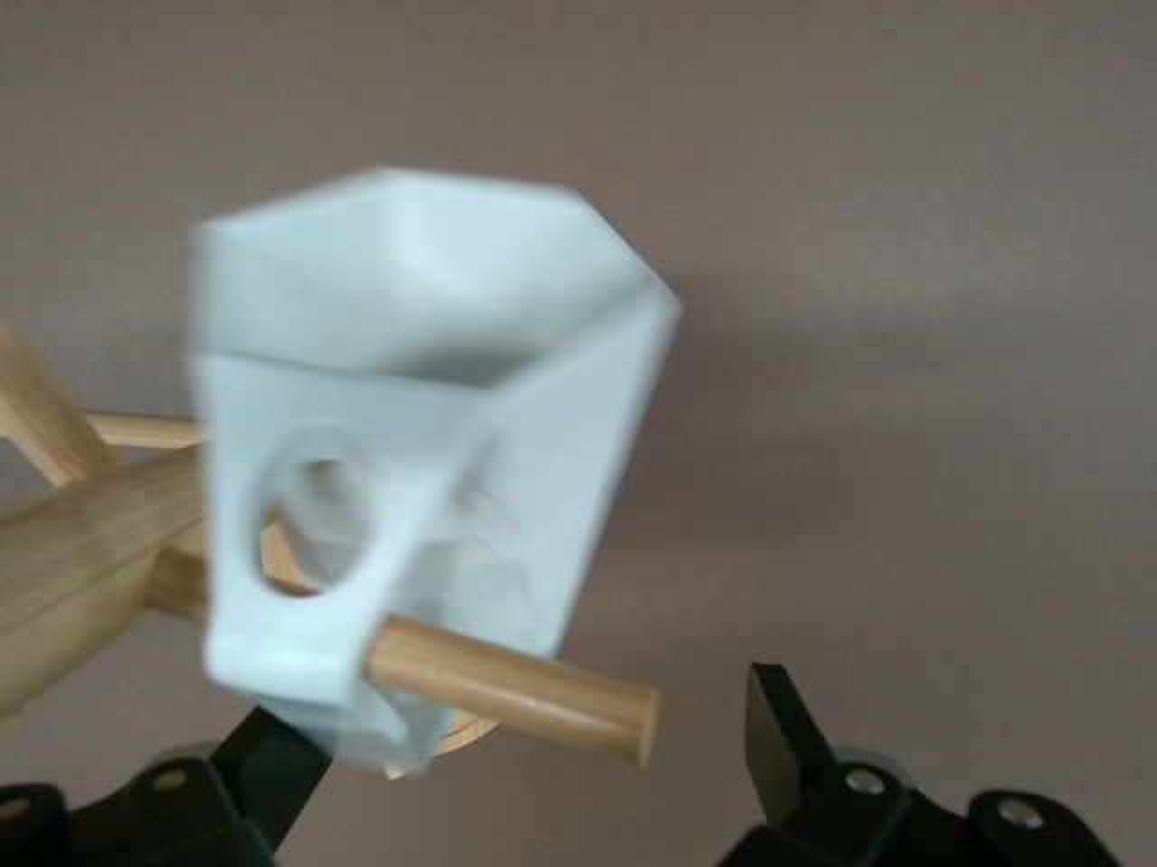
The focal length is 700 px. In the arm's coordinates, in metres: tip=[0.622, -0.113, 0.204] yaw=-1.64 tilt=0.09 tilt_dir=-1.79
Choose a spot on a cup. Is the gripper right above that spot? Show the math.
Cup: pixel (425, 452)
Where the gripper would land: (531, 520)
Error right in the picture ≈ -0.017 m
Error up in the picture ≈ 0.066 m
Picture right, in the arm's axes = (cos(yaw), sin(yaw)) = (cos(-1.64), sin(-1.64)) = (-0.069, -0.998)
Picture up, in the arm's axes = (-sin(yaw), cos(yaw)) = (0.998, -0.069)
Move = error right × picture right + error up × picture up = -0.017 × (-0.069, -0.998) + 0.066 × (0.998, -0.069) = (0.067, 0.012) m
Target = tip + move = (0.622, -0.113) + (0.067, 0.012) = (0.689, -0.101) m
Length of the move = √(0.067² + 0.012²) = 0.068 m
Lined up (within 0.02 m)? 0.068 ≥ 0.02, so no
